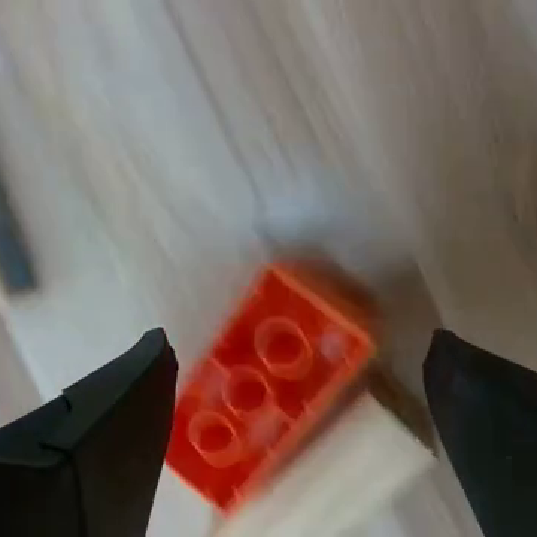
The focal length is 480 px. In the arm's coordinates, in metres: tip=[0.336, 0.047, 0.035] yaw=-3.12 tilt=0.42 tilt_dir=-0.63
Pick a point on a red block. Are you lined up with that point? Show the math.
Red block: at (290, 352)
Spot straight below the gripper: (304, 351)
Error right in the picture ≈ -0.004 m
Error up in the picture ≈ -0.001 m
Picture right, in the arm's axes = (cos(yaw), sin(yaw)) = (cos(-3.12), sin(-3.12)) = (-1.000, -0.022)
Picture up, in the arm's axes = (-sin(yaw), cos(yaw)) = (0.022, -1.000)
Move = error right * picture right + error up * picture up = -0.004 * (-1.000, -0.022) + (-0.001) * (0.022, -1.000) = (0.004, 0.001) m
Target = tip + move = (0.336, 0.047) + (0.004, 0.001) = (0.340, 0.048) m
Distance to move = sqrt(0.004^2 + 0.001^2) = 0.004 m
Lined up (within 0.02 m)? 0.004 < 0.02, so yes
